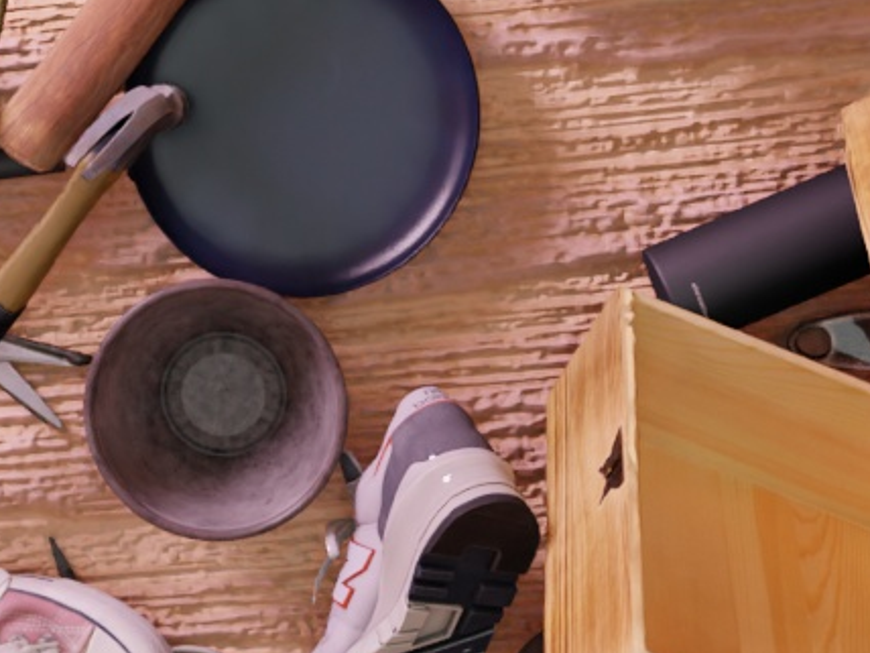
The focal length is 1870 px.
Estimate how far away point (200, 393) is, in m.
1.013
